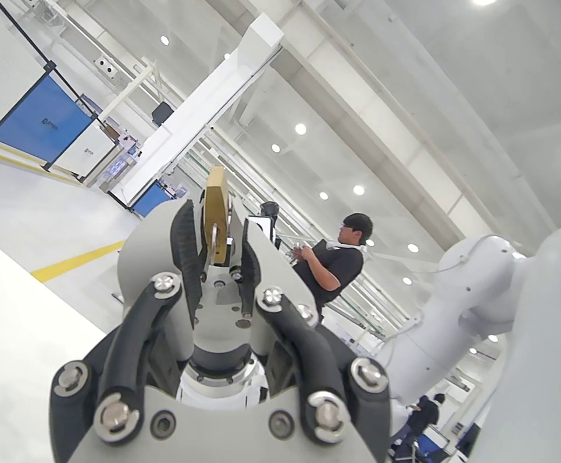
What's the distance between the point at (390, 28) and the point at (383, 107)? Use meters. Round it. 1.86 m
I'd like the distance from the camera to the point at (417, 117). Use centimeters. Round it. 778 cm
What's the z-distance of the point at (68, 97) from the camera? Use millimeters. 2929 mm
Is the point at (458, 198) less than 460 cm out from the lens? No
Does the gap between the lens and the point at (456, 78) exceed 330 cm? Yes
